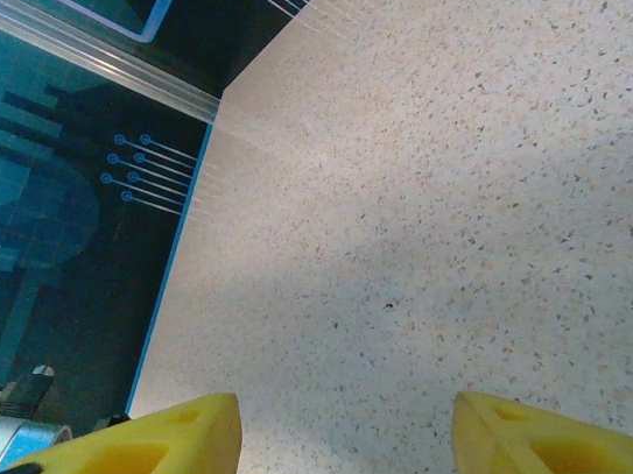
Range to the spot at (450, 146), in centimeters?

27 centimeters

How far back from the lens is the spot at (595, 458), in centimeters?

7 centimeters

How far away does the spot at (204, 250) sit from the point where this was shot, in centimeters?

63 centimeters

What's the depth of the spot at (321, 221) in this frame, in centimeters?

37 centimeters

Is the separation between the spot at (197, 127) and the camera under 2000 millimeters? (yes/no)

Yes

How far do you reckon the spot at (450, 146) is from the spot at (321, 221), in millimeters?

135 millimeters

